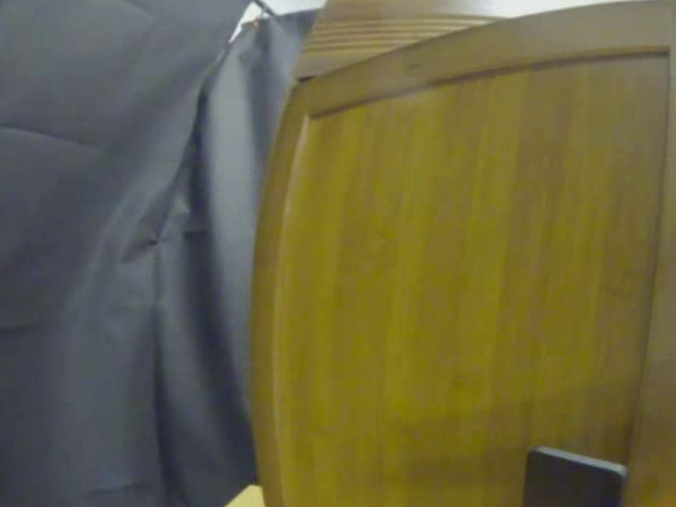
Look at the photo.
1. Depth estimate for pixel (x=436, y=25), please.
It's about 30.8 cm away.
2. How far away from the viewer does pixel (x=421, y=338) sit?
Its depth is about 20.9 cm.
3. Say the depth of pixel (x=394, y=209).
Roughly 23.3 cm from the viewpoint.
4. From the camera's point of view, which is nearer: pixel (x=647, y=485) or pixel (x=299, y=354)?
Pixel (x=647, y=485) is in front.
